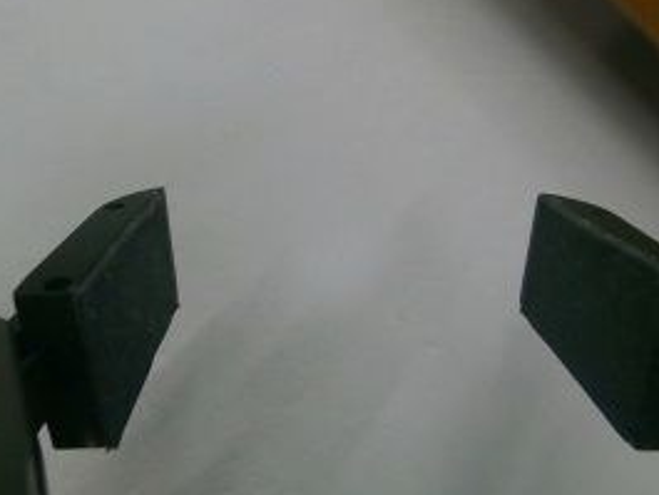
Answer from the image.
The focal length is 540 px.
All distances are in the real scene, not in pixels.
### Measure the straight-line distance from pixel (563, 6) to pixel (192, 60).
13.3 centimeters

### How far does the camera sit from pixel (227, 26)?
17.6 centimeters

### Who's farther from the camera here, pixel (563, 6) or pixel (327, 453)?
pixel (563, 6)

